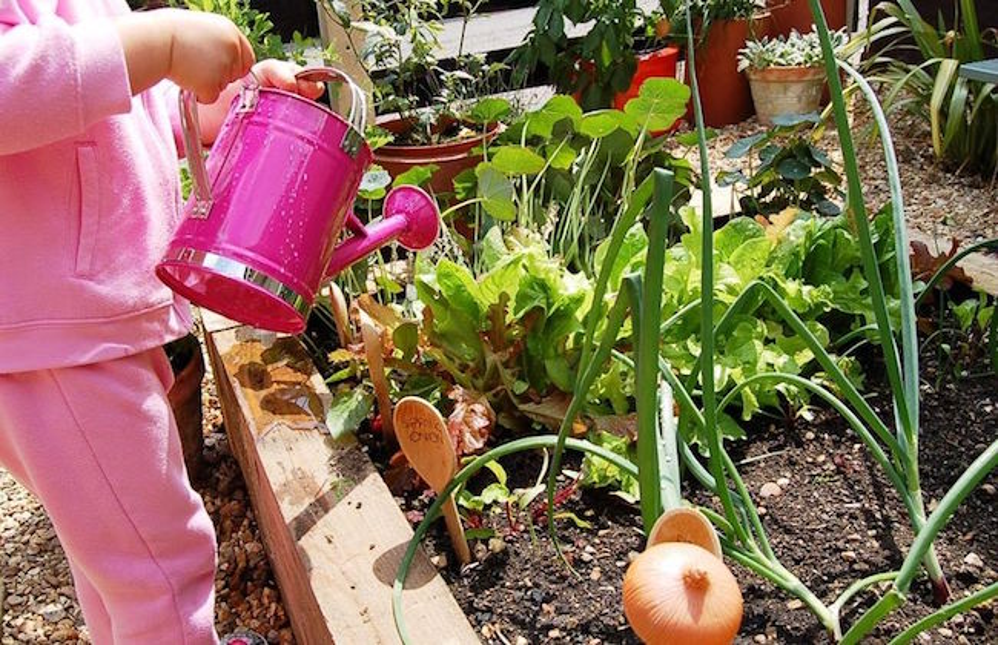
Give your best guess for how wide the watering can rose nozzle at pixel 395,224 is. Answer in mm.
54 millimetres

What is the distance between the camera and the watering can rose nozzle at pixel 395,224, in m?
1.415 metres

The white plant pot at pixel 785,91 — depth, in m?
3.184 metres

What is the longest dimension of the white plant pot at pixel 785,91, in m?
0.150 metres

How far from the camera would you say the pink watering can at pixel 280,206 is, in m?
1.252 metres

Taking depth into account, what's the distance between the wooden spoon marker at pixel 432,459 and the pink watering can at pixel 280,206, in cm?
27.0 centimetres

